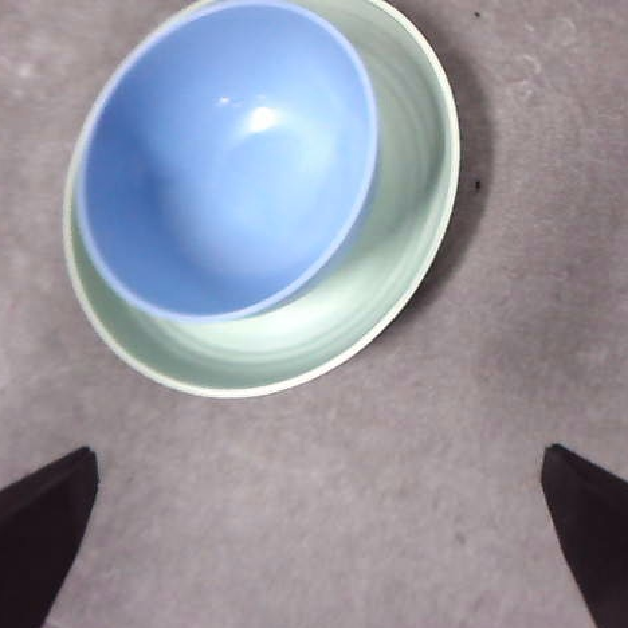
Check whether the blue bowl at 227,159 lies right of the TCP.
No.
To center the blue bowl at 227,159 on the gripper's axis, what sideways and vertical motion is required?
Left 4.8 centimeters / up 3.7 centimeters.
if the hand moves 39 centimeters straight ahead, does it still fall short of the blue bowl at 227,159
No.
